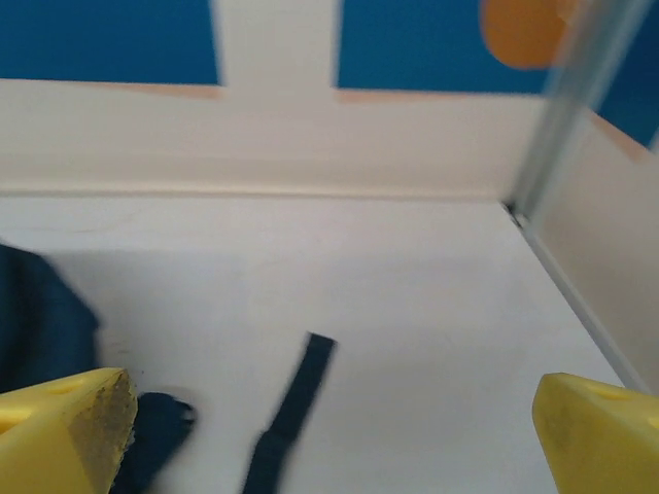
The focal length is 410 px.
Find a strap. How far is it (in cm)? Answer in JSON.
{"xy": [275, 442], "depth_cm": 27.4}
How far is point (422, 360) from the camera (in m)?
0.333
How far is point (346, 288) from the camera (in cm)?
39.3
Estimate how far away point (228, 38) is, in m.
0.420
